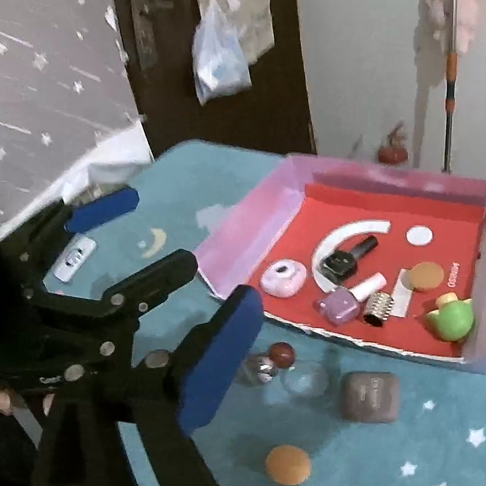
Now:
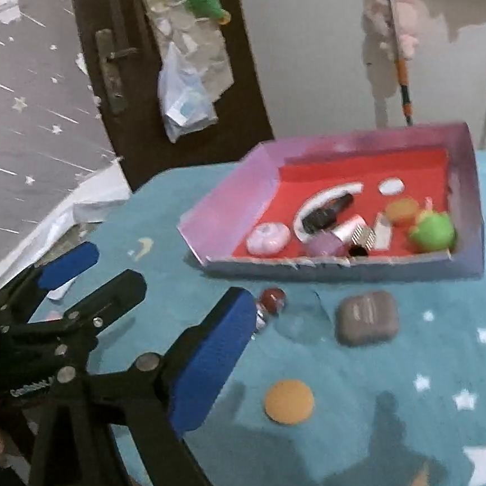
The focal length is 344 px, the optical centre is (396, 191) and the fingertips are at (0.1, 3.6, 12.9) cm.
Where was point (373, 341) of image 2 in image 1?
[372, 421]
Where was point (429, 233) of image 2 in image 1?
[447, 322]
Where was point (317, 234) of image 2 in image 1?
[334, 286]
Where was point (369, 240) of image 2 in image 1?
[385, 310]
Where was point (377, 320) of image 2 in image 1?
[380, 406]
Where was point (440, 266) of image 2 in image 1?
[450, 365]
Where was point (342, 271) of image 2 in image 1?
[354, 345]
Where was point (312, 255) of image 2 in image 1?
[326, 319]
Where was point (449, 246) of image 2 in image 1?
[465, 337]
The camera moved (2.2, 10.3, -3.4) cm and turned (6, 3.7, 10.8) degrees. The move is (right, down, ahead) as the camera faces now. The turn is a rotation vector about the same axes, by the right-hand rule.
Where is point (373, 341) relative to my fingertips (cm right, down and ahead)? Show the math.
Same point in image 1: (372, 421)
Lens distortion: too large to triangulate
Depth by eye ≈ 25.4 cm
Right of the camera ≈ -1.8 cm
Down from the camera ≈ 11.9 cm
From the fingertips = (right, down, depth) - fingertips = (-1.8, 11.9, 25.4) - (0.1, 3.6, 12.9) = (-1.9, 8.3, 12.5) cm
Would closing now pinch that exact spot? no
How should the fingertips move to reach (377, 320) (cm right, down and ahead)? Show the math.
Same point in image 1: (380, 406)
Lens distortion: too large to triangulate
Depth by eye ≈ 25.9 cm
Right of the camera ≈ -1.5 cm
Down from the camera ≈ 10.3 cm
From the fingertips = (right, down, depth) - fingertips = (-1.5, 10.3, 25.9) - (0.1, 3.6, 12.9) = (-1.6, 6.7, 13.0) cm
Would closing now pinch that exact spot? no
